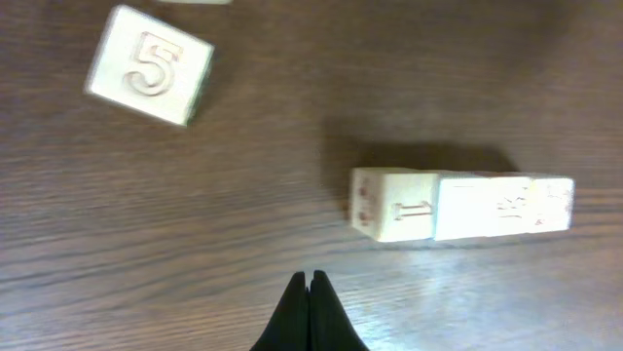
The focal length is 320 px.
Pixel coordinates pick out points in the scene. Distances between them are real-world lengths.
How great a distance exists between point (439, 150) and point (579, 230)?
14.1 centimetres

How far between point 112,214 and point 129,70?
6.3 centimetres

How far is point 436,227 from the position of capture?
5.78 inches

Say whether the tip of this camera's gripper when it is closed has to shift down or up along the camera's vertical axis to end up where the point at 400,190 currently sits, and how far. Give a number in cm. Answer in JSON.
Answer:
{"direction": "up", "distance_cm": 2.8}

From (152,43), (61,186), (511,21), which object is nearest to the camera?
(152,43)

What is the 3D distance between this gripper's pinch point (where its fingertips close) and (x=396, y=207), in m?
0.061

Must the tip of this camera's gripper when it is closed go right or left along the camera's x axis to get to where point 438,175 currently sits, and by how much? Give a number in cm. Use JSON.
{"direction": "right", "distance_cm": 6.0}

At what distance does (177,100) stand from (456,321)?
202mm

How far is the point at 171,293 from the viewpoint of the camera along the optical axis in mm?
142

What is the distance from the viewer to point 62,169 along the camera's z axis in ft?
0.406

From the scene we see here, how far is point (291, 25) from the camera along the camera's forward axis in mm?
146

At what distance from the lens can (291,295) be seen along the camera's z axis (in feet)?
0.250

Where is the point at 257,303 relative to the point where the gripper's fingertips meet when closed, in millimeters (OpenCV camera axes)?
(-26, 29, 60)

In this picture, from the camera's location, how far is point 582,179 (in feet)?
0.726

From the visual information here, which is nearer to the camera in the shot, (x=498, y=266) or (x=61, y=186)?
(x=61, y=186)

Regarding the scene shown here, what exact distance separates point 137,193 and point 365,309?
0.131 metres

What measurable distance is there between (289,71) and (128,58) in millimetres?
69

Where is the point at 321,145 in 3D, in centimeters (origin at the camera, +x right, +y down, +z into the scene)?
(0.5, -1.5, 15.7)

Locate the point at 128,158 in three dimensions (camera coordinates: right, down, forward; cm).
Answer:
(-7.6, -0.8, 13.1)

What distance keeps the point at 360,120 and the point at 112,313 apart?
144mm

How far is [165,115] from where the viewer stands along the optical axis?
0.106 m

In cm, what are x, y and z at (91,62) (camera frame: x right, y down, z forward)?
(-8.7, -4.5, 12.3)

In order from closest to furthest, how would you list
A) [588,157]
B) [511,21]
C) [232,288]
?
[232,288]
[511,21]
[588,157]

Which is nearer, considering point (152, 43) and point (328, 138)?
point (152, 43)

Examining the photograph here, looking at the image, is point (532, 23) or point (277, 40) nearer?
point (277, 40)

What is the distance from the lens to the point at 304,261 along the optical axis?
161mm

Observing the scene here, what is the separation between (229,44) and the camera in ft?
0.454
